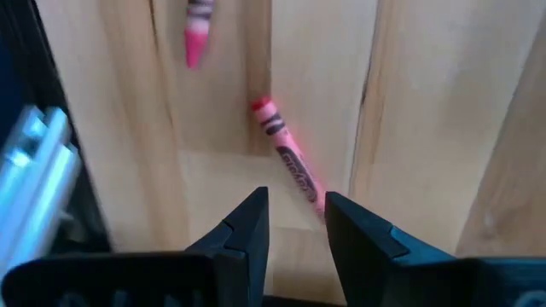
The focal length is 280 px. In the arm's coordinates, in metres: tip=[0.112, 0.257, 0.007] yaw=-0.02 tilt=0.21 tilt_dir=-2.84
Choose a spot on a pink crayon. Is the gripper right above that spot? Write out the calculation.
Pink crayon: pixel (286, 158)
Where the gripper would land: (309, 181)
Gap right in the picture: about -0.010 m
Gap up in the picture: about 0.012 m
Picture right, in the arm's axes = (cos(yaw), sin(yaw)) = (cos(-0.02), sin(-0.02)) = (1.000, -0.020)
Picture up, in the arm's axes = (-sin(yaw), cos(yaw)) = (0.020, 1.000)
Move = gap right * picture right + gap up * picture up = -0.010 * (1.000, -0.020) + 0.012 * (0.020, 1.000) = (-0.010, 0.012) m
Target = tip + move = (0.112, 0.257) + (-0.010, 0.012) = (0.102, 0.269) m
Length of the move = sqrt((-0.010)^2 + 0.012^2) = 0.016 m
Lined up (within 0.02 m)? 0.016 < 0.02, so yes
